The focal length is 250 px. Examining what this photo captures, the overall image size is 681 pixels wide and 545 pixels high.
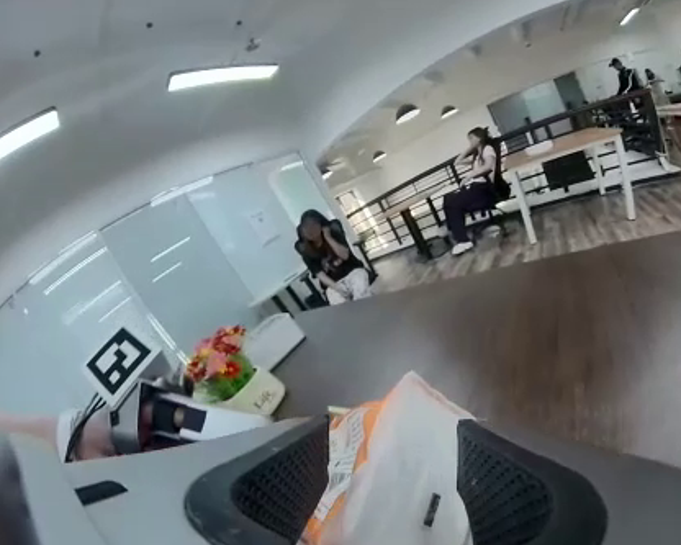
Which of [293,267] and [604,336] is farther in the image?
[293,267]

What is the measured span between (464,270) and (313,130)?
3271mm

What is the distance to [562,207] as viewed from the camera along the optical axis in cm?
203.1

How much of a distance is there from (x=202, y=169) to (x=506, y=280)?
3.542 metres

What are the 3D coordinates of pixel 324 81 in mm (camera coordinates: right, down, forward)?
(-320, -2798, 3245)

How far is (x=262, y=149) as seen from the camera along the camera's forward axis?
11.543 feet

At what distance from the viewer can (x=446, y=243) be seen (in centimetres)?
298.2

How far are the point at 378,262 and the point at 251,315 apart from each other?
222.5 cm

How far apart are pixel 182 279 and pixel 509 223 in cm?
375.7

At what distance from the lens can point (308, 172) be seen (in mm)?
3992

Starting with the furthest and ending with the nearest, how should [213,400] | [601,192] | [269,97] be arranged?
[269,97]
[601,192]
[213,400]

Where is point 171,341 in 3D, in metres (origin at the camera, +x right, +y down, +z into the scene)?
(-1.790, 0.665, 2.353)

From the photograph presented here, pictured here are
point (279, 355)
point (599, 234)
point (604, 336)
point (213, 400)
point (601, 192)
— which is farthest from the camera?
point (601, 192)

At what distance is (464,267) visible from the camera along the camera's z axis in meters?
2.201

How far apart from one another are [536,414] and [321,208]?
4017mm

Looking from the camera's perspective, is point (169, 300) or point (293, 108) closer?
point (169, 300)

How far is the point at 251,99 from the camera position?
314.7cm

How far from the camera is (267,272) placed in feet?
10.502

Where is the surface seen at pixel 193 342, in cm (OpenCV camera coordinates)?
(-159.3, 71.2, 248.2)

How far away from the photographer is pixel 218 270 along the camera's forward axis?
2.842 m

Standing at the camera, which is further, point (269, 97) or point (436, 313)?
point (269, 97)

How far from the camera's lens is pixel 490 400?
0.209 m

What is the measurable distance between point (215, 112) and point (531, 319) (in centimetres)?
401.9
